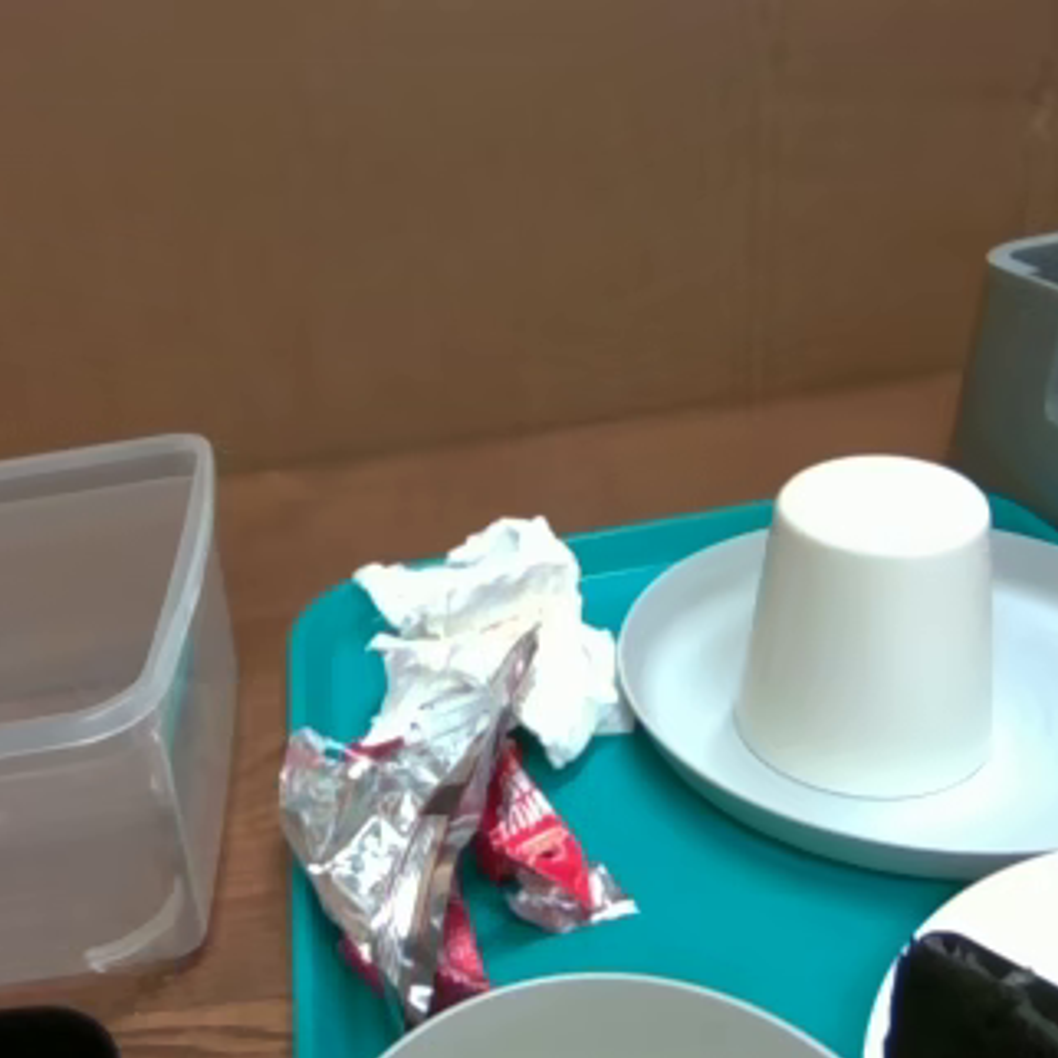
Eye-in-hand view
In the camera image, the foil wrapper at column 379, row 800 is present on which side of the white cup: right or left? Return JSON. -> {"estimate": "left"}
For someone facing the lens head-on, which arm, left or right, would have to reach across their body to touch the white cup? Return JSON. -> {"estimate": "right"}
